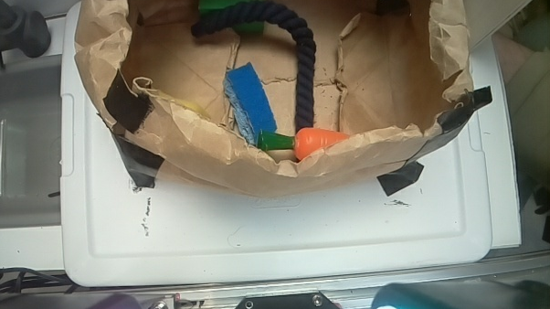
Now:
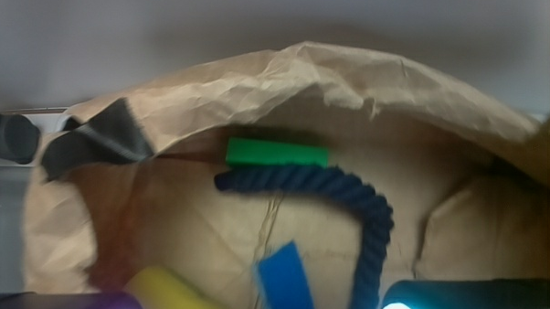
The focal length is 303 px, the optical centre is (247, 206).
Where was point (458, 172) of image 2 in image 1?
[356, 17]
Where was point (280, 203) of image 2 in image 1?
[239, 47]
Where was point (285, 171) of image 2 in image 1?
[239, 6]
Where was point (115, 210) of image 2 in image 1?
hidden
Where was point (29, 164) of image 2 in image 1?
[43, 54]
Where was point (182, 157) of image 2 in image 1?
[165, 23]
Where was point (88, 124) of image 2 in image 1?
out of view
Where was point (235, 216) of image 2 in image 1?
[208, 60]
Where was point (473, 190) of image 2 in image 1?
[367, 25]
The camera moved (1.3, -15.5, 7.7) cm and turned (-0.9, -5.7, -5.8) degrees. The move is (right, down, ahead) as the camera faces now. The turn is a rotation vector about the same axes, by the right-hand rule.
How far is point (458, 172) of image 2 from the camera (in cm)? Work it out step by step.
Match in image 1: (356, 17)
Lens distortion: too large to triangulate
Estimated depth ≈ 19.2 cm
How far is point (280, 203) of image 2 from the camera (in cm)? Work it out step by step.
Match in image 1: (239, 47)
Lens distortion: small
Without the rotation = (239, 47) rotated by (0.9, 5.7, 5.8) degrees = (286, 42)
Shift in y = 42 - 203 = -161 px
Pixels from centre = 42 - 206 = -164 px
Depth = (focal length · move down - pixels from centre · move ahead) / shift = (303 · (-15.5) - (-164) · 7.7) / (-161) = (-4696.5 - (-1262.8)) / (-161) = -3433.7 / (-161) = 21.3 cm
